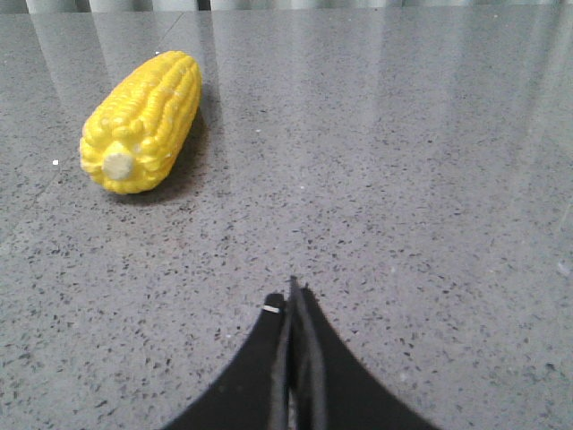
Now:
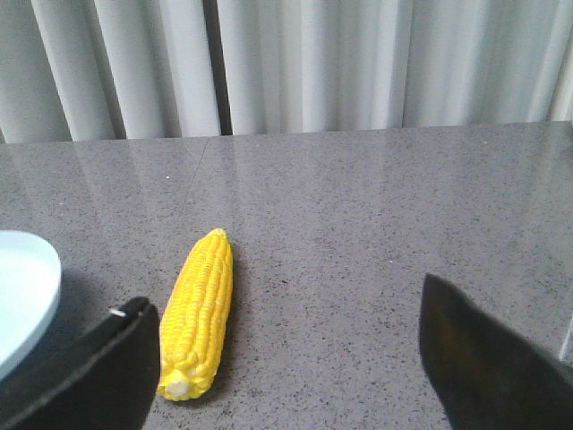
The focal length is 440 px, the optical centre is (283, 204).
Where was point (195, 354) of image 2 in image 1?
[141, 122]
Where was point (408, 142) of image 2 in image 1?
[410, 16]
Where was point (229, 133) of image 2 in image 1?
[207, 9]
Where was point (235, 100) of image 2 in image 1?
out of view
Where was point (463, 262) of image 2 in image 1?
[475, 96]
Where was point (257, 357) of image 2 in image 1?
[226, 167]
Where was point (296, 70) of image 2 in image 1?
out of view
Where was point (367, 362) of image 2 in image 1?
[361, 170]
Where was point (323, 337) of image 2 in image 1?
[308, 151]
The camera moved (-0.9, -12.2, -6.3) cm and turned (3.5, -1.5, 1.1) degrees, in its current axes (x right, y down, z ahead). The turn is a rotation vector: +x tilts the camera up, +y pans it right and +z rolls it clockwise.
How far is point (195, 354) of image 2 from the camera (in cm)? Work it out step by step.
In image 1: (141, 122)
Lens distortion: small
With the camera's turn undone = (141, 122) rotated by (-3.5, 1.5, -1.1) degrees = (154, 153)
Shift in y = 153 - 354 = -201 px
Pixels from centre = 153 - 204 = -51 px
Depth = (focal length × move down - pixels from centre × move ahead) / shift = (440 × (-12.2) - (-51) × (-6.3)) / (-201) = (-5368 - 321.3) / (-201) = -5689.3 / (-201) = 28.3 cm
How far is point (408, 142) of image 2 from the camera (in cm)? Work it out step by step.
In image 1: (410, 16)
Lens distortion: small
With the camera's turn undone = (410, 16) rotated by (-3.5, 1.5, -1.1) degrees = (416, 43)
Shift in y = 43 - 142 = -99 px
Pixels from centre = 43 - 204 = -161 px
Depth = (focal length × move down - pixels from centre × move ahead) / shift = (440 × (-12.2) - (-161) × (-6.3)) / (-99) = (-5368 - 1014.3) / (-99) = -6382.3 / (-99) = 64.5 cm
